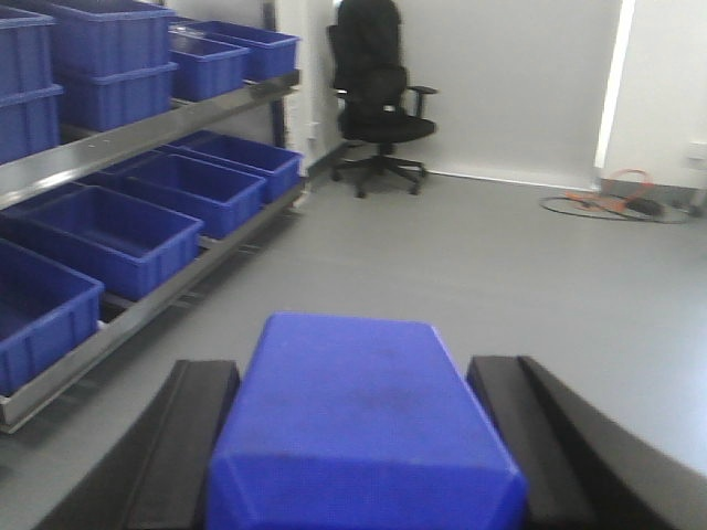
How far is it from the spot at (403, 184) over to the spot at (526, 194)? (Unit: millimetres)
733 millimetres
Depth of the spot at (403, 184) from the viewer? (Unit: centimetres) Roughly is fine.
342 centimetres
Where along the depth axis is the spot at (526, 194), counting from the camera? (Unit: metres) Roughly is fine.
3.23 metres
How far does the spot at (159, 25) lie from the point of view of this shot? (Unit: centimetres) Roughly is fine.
156 centimetres
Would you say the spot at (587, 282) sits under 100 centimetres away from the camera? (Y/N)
N
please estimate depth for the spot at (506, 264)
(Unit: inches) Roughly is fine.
95 inches
